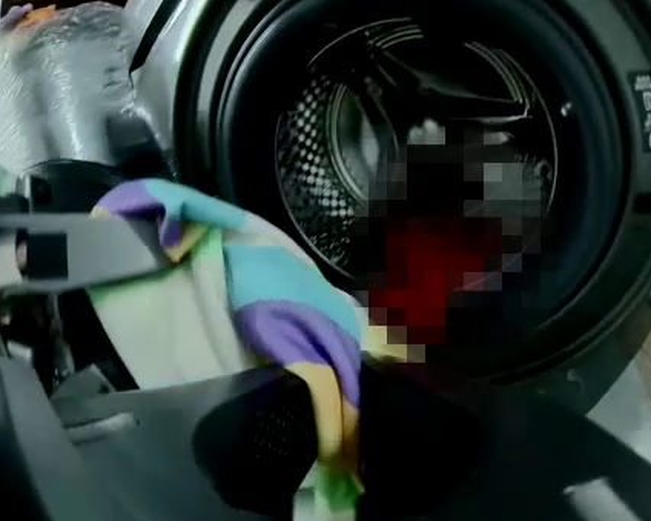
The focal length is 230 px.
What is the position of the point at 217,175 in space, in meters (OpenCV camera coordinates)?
(-0.120, -0.090, 0.236)

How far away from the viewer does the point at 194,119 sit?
208 mm

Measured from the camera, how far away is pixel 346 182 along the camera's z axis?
0.647 metres

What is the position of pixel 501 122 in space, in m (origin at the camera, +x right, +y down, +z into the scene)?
(0.384, -0.303, 0.373)

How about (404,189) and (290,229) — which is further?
(404,189)

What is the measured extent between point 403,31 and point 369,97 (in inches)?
6.83

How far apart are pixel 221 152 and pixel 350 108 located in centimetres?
44.4

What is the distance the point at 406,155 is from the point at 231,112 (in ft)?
1.543

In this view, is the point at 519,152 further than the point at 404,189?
No

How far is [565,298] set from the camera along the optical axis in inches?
5.55

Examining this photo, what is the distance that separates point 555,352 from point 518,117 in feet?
1.579

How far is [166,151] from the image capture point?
9.35 inches

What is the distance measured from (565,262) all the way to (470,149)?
42.9 cm

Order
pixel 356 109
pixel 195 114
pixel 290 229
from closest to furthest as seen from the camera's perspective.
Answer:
1. pixel 195 114
2. pixel 290 229
3. pixel 356 109

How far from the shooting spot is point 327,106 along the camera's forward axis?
1.726 ft

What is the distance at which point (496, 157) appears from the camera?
1.385 ft

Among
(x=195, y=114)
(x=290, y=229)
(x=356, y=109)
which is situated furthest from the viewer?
(x=356, y=109)

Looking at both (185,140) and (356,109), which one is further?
(356,109)

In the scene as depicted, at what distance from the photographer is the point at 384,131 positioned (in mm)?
509

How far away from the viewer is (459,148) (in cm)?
45.8

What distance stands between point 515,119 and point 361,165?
1.312 feet

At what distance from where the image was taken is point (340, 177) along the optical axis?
0.643 m

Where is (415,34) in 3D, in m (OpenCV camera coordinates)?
(0.179, -0.481, 0.341)
